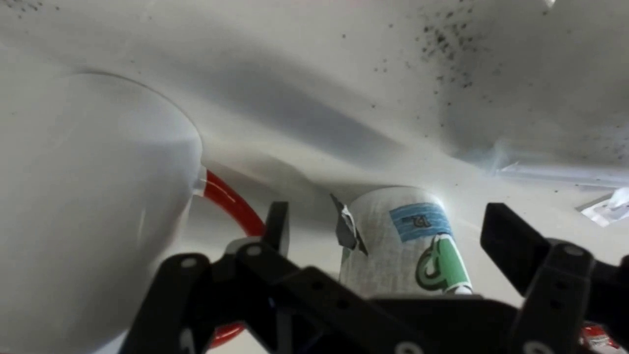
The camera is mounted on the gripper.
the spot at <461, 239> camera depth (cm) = 24.5
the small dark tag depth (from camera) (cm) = 17.0
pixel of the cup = <393, 246>
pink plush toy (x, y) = No pink plush toy visible.
